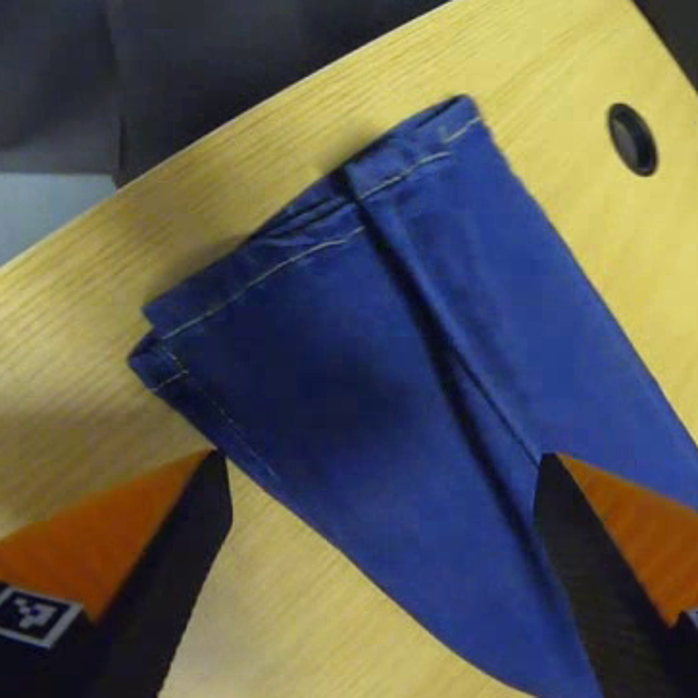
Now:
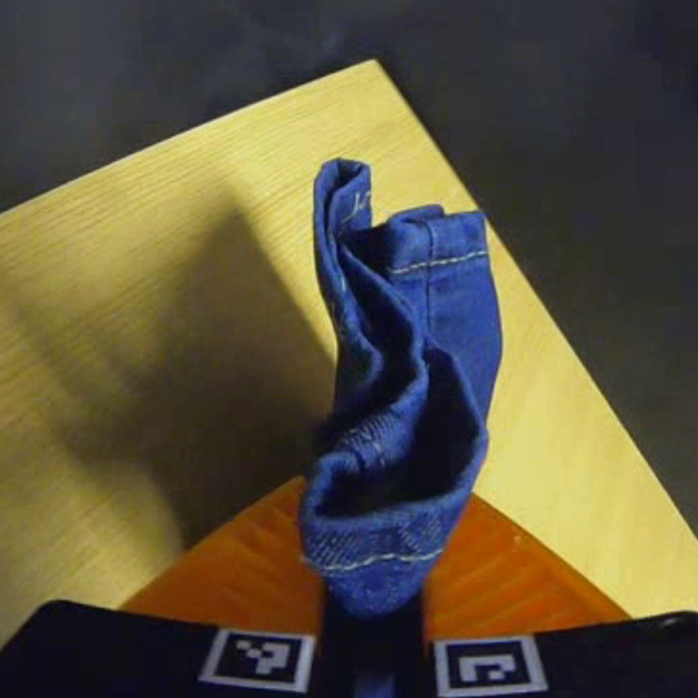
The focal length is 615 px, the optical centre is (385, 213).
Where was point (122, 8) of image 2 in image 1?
out of view
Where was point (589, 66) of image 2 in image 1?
out of view
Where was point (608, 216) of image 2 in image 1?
out of view
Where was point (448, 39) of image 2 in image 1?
out of view
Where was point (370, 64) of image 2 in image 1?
out of view
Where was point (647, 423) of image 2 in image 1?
out of view
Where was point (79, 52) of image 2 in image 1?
out of view
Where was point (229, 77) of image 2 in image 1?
out of view
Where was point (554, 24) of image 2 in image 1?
out of view
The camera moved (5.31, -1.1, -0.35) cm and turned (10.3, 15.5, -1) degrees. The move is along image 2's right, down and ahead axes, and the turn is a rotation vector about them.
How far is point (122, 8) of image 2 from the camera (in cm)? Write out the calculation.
In image 1: out of view, so can't triangulate
Depth by eye ≈ 50.8 cm
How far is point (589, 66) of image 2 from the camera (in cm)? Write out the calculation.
In image 1: out of view, so can't triangulate
Depth by eye ≈ 44.9 cm
